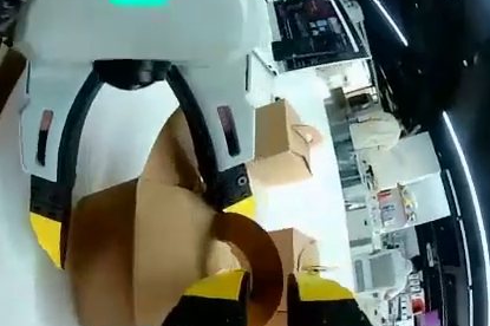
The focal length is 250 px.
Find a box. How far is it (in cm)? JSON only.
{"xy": [283, 142], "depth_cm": 34.0}
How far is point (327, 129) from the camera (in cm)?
120.6
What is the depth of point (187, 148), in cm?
13.9
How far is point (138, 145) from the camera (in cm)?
21.0
